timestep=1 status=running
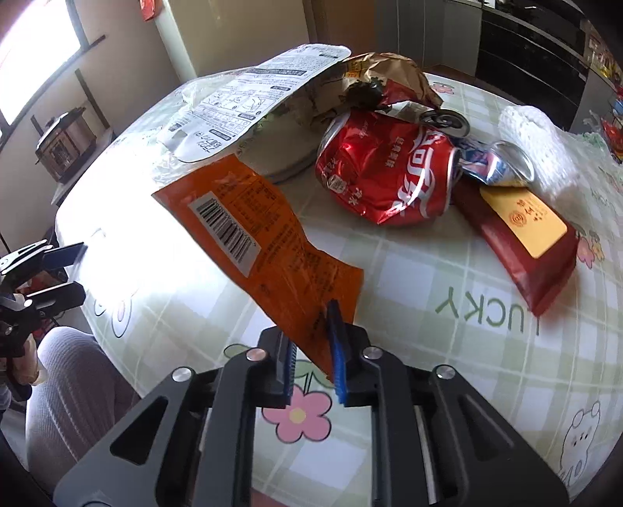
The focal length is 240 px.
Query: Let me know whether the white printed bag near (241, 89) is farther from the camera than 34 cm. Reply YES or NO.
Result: NO
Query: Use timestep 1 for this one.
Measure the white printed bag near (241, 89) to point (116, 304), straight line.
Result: Best guess: 23 cm.
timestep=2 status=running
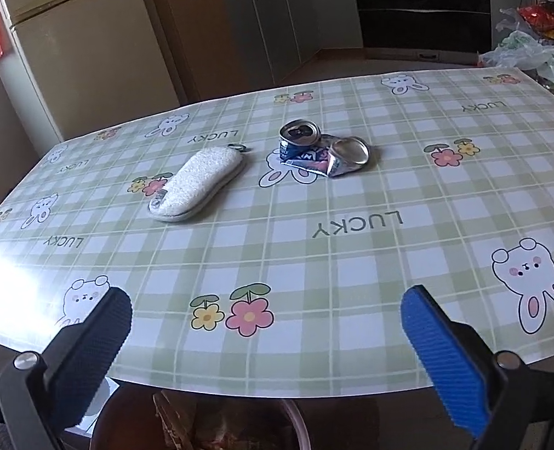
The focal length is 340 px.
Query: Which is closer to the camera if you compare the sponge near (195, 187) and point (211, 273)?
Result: Point (211, 273) sits closer.
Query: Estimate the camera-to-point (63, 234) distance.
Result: Depth: 45 cm.
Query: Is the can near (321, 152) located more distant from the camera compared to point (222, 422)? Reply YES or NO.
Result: YES
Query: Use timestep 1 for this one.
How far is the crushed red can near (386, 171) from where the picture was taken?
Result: Looks like 16 cm.
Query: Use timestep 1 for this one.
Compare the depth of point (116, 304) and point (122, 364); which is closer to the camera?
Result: Should be point (122, 364).
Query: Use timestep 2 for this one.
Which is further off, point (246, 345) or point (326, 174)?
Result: That would be point (326, 174).
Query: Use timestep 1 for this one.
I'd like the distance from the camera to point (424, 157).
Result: I'd estimate 14 cm.
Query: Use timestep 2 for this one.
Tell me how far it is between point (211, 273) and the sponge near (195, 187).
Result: Straight line: 13 cm.
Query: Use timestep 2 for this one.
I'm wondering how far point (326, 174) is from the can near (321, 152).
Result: I get 5 cm.
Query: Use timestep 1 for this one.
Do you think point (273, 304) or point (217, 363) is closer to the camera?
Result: point (273, 304)
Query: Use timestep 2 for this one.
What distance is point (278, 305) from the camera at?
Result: Its depth is about 29 cm.
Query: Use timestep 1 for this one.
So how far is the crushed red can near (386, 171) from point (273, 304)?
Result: That's roughly 13 cm.
